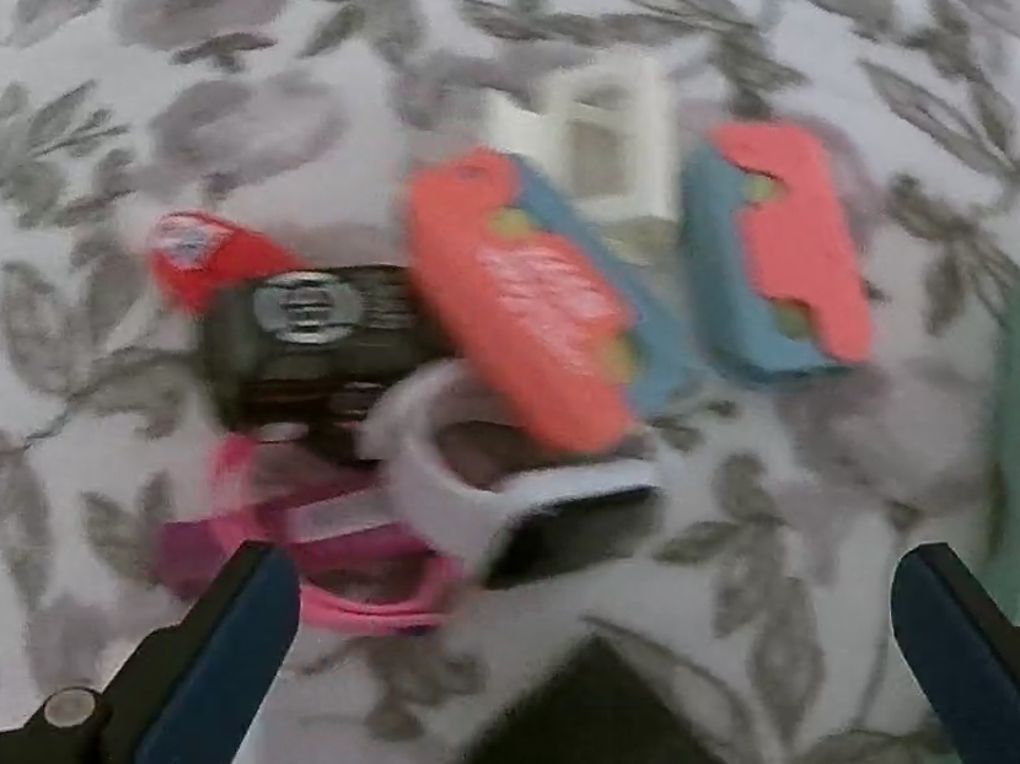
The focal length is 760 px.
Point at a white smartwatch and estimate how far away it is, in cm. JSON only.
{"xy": [515, 514], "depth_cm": 13.6}
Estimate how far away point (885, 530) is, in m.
0.179
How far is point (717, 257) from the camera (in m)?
0.190
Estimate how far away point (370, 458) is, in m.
0.164
